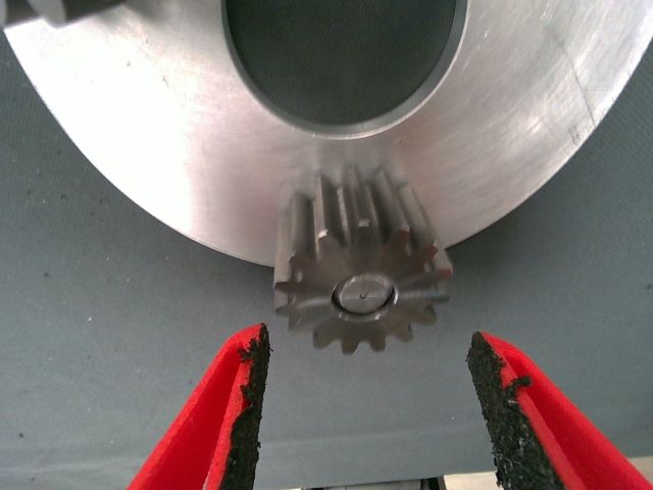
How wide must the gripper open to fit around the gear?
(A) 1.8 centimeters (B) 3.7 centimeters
(B)
